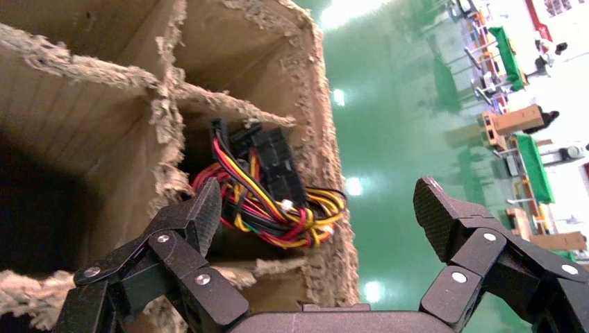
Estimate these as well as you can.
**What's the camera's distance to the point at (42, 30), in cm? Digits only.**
18.4

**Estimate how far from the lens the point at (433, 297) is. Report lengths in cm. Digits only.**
7.6

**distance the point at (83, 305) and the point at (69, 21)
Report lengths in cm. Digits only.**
18.3

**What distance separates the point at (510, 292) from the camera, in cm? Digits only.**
9.7

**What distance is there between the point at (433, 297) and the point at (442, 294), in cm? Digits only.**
0.3

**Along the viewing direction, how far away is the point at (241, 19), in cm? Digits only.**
21.1

